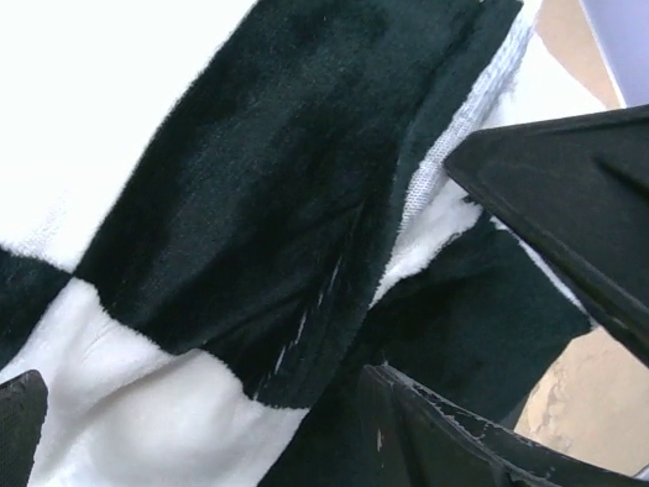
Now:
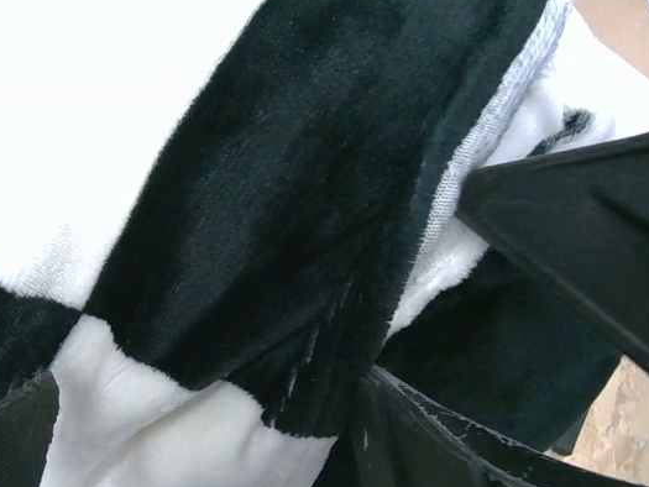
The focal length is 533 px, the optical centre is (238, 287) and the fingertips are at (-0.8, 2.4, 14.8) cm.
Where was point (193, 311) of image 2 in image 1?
[177, 280]
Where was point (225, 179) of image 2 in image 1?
[216, 159]
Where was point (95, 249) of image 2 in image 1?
[91, 215]
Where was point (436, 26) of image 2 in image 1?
[416, 35]
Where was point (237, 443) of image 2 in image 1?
[213, 409]
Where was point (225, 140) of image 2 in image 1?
[219, 122]
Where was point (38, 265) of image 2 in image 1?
[36, 226]
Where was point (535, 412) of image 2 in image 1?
[481, 398]
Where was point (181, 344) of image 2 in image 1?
[163, 310]
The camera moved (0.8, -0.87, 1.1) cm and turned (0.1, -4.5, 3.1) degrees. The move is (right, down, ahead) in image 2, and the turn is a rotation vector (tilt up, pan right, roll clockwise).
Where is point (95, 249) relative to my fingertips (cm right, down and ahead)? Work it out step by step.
Match in image 1: (91, 215)
Lens distortion: small
Without the rotation = (91, 215) rotated by (-0.1, 4.5, -3.1) degrees = (132, 224)
Shift in x = 132 - 95 = 37 px
Pixels from centre = 132 - 238 = -106 px
Depth = (focal length * move right - pixels from centre * move ahead) / shift = (533 * 0.8 - (-106) * 1.1) / 37 = (426.4 - (-116.6)) / 37 = 543 / 37 = 14.7 cm
Right of the camera = (x - centre x) * depth / focal length = (95 - 238) * 14.7 / 533 = -3.9 cm
Down from the camera = (y - centre y) * depth / focal length = (249 - 287) * 14.7 / 533 = -1.0 cm
From the fingertips = (right, down, depth) - fingertips = (-3.9, -1.0, 14.7) - (-0.8, 2.4, 14.8) = (-3.1, -3.4, -0.1) cm
Is that point where the fingertips would close? no
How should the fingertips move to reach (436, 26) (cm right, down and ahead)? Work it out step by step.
Match in image 1: (416, 35)
Lens distortion: small
Without the rotation = (416, 35) rotated by (-0.1, 4.5, -3.1) degrees = (449, 18)
Shift in x = 449 - 436 = 13 px
Pixels from centre = 449 - 238 = 211 px
Depth = (focal length * move right - pixels from centre * move ahead) / shift = (533 * 0.8 - 211 * 1.1) / 13 = (426.4 - 232.1) / 13 = 194.3 / 13 = 14.9 cm
Right of the camera = (x - centre x) * depth / focal length = (436 - 238) * 14.9 / 533 = 5.5 cm
Down from the camera = (y - centre y) * depth / focal length = (26 - 287) * 14.9 / 533 = -7.3 cm
From the fingertips = (right, down, depth) - fingertips = (5.5, -7.3, 14.9) - (-0.8, 2.4, 14.8) = (6.3, -9.7, 0.1) cm
Is that point where the fingertips would close? no
